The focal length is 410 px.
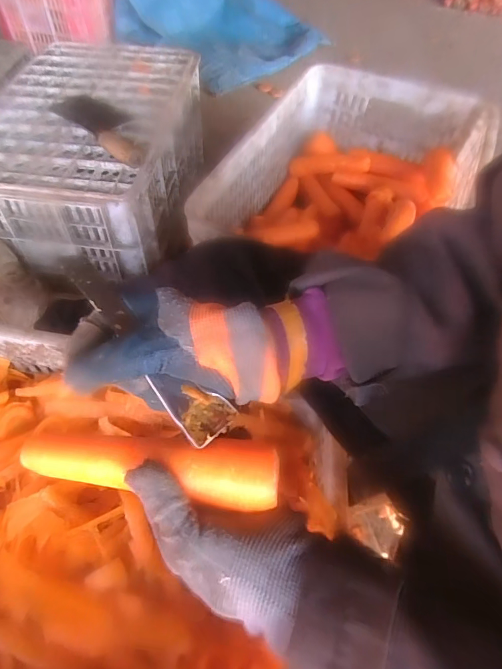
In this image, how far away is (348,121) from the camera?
81.0cm

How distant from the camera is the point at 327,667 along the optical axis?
0.21 metres

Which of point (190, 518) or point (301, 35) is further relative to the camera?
point (301, 35)

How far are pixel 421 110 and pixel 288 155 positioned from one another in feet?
0.84

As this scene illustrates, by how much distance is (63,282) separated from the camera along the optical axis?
0.72 m

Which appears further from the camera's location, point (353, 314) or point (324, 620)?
point (353, 314)

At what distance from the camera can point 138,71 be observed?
0.74 metres

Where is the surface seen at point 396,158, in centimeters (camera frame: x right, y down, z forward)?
(29.4, -36.2, 83.5)

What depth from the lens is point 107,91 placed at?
2.325ft

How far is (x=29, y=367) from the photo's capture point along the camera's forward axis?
0.49 m

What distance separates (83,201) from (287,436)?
42.4cm

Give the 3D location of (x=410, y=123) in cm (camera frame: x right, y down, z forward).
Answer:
(30.6, -41.0, 78.7)

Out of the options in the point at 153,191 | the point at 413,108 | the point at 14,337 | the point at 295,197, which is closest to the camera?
the point at 14,337

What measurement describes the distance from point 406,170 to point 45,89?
717 millimetres

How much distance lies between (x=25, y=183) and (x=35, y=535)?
0.46 m

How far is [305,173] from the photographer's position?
33.32 inches

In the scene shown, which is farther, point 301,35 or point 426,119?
point 301,35

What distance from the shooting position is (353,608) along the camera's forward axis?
22.2 cm

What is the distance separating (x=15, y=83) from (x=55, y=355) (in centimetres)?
61.3

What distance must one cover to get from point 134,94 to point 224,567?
756mm

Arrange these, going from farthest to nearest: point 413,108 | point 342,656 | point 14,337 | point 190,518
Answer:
point 413,108
point 14,337
point 190,518
point 342,656

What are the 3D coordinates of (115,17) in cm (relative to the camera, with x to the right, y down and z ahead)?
(-45.5, -106.9, 126.2)

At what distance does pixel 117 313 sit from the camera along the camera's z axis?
0.28 meters
